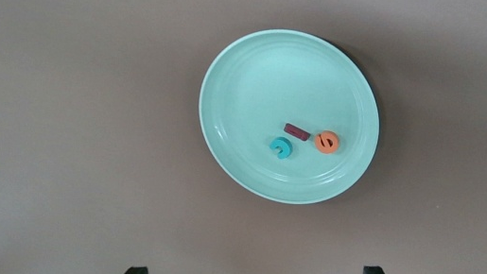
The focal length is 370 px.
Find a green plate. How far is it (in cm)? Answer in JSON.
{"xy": [250, 94], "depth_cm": 41.3}
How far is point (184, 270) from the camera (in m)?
0.570
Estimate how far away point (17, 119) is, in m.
0.545
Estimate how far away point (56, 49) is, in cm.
47.2
